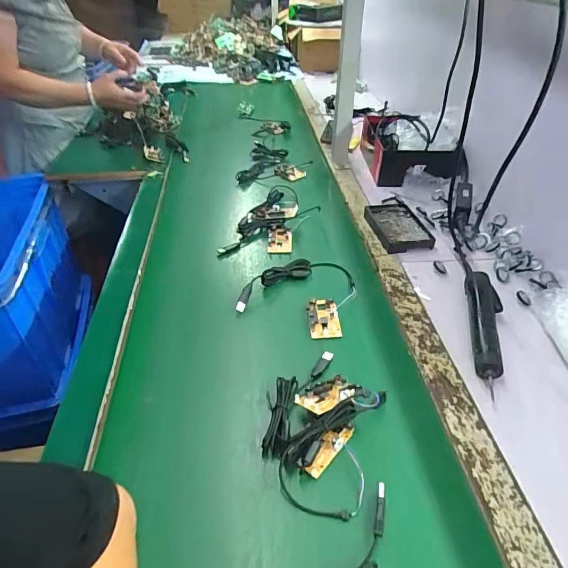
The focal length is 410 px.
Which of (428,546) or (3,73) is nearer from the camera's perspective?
(428,546)

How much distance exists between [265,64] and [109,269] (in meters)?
1.57

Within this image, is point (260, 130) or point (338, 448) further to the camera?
point (260, 130)

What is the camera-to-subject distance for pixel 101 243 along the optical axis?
4.972 feet

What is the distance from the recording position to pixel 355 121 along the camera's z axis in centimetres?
134.7

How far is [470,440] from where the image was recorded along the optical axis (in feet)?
1.57

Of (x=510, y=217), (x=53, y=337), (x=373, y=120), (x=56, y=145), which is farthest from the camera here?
(x=56, y=145)

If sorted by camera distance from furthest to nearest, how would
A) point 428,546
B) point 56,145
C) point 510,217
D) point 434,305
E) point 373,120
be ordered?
point 56,145, point 373,120, point 510,217, point 434,305, point 428,546

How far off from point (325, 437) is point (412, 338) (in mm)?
212

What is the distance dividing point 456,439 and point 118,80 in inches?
47.92

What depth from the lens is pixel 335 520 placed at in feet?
1.36

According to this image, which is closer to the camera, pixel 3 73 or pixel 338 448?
pixel 338 448

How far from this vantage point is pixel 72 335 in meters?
1.11

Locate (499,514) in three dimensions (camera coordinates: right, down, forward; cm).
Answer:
(21.7, 23.1, 41.6)

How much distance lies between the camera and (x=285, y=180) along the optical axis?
102.2 cm

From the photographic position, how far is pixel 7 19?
110.3 centimetres

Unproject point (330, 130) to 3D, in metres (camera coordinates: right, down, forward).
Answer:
(0.134, -0.448, 1.209)

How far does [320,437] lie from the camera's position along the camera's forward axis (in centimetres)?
45.2

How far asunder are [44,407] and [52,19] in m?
1.13

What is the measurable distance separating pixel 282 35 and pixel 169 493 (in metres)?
2.73

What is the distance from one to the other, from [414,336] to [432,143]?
54.5 centimetres

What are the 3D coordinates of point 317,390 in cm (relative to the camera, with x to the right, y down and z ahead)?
(4.1, 13.2, 51.3)

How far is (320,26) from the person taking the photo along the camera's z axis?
196.0 centimetres
